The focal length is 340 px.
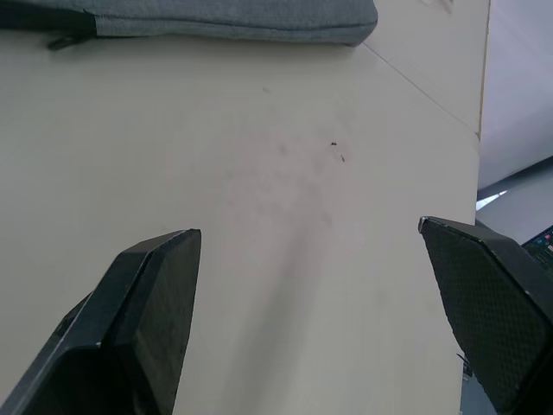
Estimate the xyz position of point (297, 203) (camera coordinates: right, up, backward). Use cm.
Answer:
(1.2, 0.1, -19.3)

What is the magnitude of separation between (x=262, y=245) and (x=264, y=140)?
66 mm

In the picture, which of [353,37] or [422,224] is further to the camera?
[353,37]

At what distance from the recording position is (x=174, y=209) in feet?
0.511

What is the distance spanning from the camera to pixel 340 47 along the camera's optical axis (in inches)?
10.82

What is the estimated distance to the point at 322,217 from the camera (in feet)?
0.645

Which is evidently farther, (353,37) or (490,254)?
(353,37)

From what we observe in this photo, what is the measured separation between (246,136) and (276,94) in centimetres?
4.5

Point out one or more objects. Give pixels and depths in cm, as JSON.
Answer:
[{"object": "bag", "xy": [258, 22], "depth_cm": 19.9}]

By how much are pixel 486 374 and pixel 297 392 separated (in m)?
0.096

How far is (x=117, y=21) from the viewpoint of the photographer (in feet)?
0.520

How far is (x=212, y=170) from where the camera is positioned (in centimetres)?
17.5

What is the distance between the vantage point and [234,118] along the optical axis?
0.645 ft

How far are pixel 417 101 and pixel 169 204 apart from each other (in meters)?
0.242

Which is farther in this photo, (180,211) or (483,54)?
(483,54)

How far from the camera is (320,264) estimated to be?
182 millimetres

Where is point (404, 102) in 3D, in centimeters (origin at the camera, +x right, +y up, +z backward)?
(11.0, 8.8, -28.7)

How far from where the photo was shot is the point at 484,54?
16.34 inches
